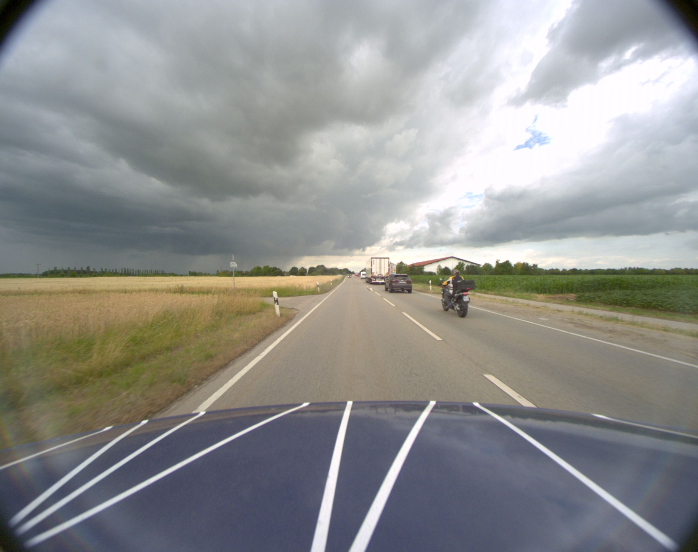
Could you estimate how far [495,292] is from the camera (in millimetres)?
20838

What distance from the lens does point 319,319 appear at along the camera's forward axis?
933 centimetres

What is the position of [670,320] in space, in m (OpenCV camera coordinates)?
(12.47, 1.61, 9.54)

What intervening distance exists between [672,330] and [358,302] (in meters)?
11.9

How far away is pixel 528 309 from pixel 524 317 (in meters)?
2.34

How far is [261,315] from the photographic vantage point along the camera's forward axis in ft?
33.0

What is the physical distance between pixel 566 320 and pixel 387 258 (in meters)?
26.3

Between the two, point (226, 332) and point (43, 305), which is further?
point (43, 305)

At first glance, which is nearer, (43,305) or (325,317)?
(325,317)

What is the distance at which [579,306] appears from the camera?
13.6 m

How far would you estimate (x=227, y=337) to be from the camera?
6.56 m

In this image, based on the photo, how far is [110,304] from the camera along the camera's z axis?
10542 mm

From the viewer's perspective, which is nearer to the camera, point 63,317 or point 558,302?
point 63,317

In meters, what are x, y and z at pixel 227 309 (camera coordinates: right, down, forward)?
(-4.60, 1.16, 9.17)

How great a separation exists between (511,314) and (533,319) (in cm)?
113

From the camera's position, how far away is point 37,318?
6903mm

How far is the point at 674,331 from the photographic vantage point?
7838 mm

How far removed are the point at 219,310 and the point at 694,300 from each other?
66.5 ft

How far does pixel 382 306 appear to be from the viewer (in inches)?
482

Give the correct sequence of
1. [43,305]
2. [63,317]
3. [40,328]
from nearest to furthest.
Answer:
[40,328] → [63,317] → [43,305]

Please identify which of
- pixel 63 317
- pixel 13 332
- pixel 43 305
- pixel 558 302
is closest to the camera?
pixel 13 332

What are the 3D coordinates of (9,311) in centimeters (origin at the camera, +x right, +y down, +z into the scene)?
(-1296, 123, 931)

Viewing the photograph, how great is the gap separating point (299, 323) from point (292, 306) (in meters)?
5.07
